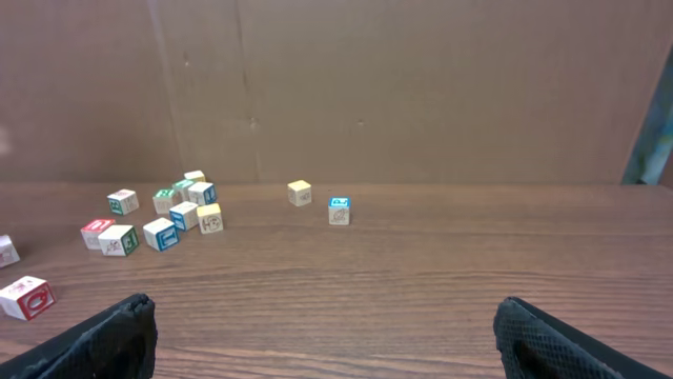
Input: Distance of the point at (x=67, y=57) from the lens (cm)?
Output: 58.8 cm
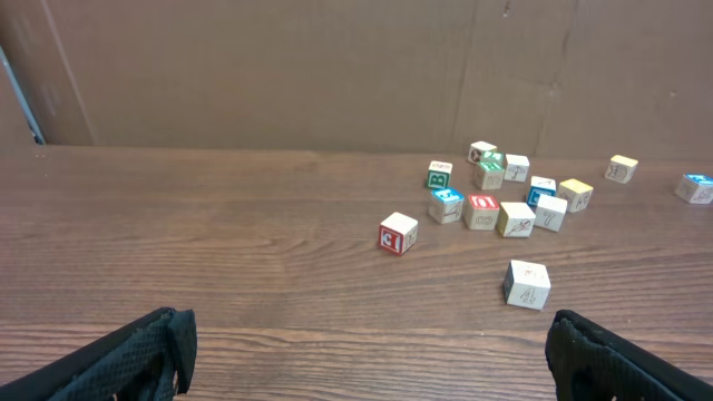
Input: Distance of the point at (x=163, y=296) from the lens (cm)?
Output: 32.3 cm
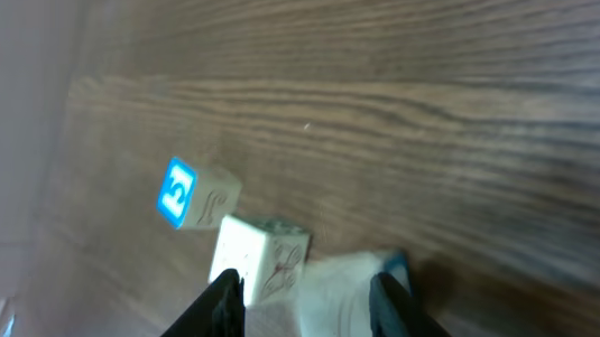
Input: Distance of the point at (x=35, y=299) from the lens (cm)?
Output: 43.2 cm
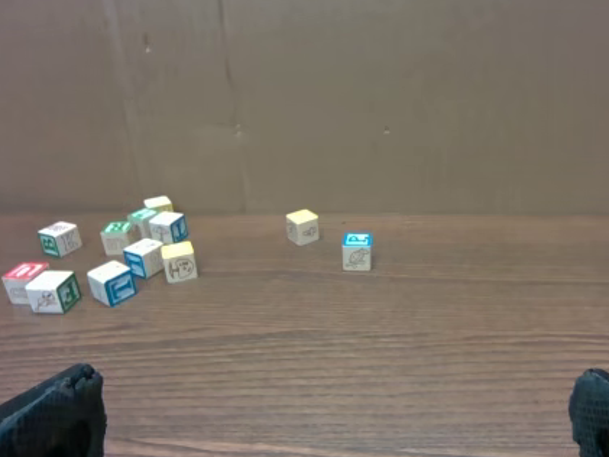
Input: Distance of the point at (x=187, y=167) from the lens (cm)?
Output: 65.7 cm
